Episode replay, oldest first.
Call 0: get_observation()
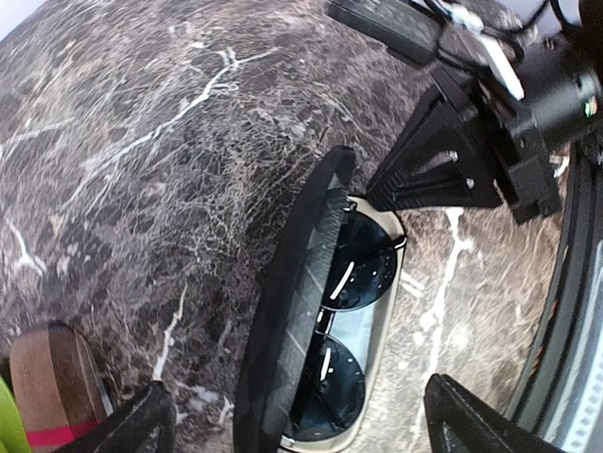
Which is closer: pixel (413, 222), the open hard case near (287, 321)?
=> Of pixel (413, 222) and the open hard case near (287, 321), the lower depth value goes to the open hard case near (287, 321).
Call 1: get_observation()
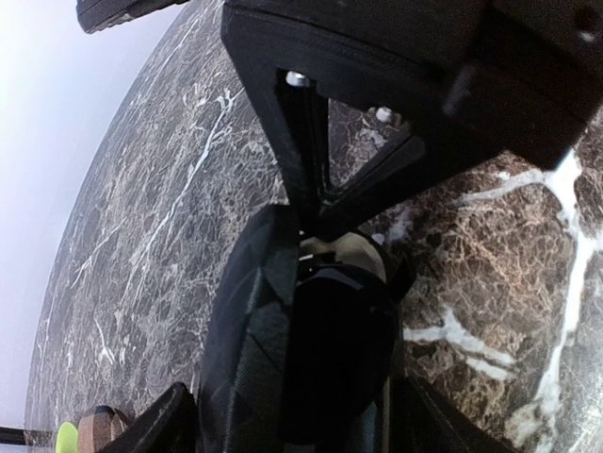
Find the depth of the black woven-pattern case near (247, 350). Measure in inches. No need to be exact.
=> The black woven-pattern case near (247, 350) sits 3 inches from the camera.
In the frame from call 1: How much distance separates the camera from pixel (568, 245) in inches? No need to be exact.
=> Pixel (568, 245) is at a depth of 3 inches.
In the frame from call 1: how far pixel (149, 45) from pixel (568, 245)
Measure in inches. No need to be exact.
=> Pixel (568, 245) lies at a distance from pixel (149, 45) of about 26 inches.
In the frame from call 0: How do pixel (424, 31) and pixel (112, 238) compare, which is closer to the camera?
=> Checking pixel (424, 31) against pixel (112, 238), the one with less depth is pixel (424, 31).
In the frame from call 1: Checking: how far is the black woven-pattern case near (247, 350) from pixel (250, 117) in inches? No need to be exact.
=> The direct distance between the black woven-pattern case near (247, 350) and pixel (250, 117) works out to 7 inches.
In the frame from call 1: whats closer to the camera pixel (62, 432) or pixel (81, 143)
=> From the camera's viewpoint, the closer of pixel (62, 432) and pixel (81, 143) is pixel (62, 432).
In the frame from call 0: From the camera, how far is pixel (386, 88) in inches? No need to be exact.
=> The camera is separated from pixel (386, 88) by 10 inches.
